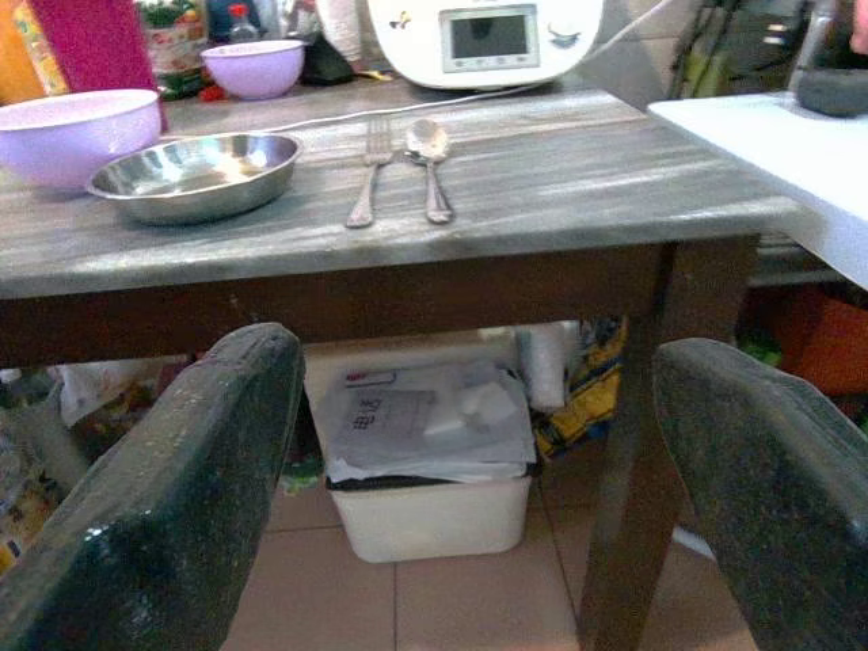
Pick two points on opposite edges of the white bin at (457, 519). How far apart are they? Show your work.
Real span: about 30.8 cm
Edges: (343, 528), (526, 514)
Span in the image = sqrt((526 - 343)^2 + (528 - 514)^2) = 184 px
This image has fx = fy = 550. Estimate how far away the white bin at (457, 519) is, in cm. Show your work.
Depth = focal length * real span / span in the image = 550 * 30.8 / 184 = 92.1 cm
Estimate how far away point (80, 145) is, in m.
0.438
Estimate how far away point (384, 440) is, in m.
0.842
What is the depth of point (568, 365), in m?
0.956
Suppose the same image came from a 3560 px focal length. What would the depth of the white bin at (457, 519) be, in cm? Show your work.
Depth = focal length * real span / span in the image = 3560 * 30.8 / 184 = 595.9 cm
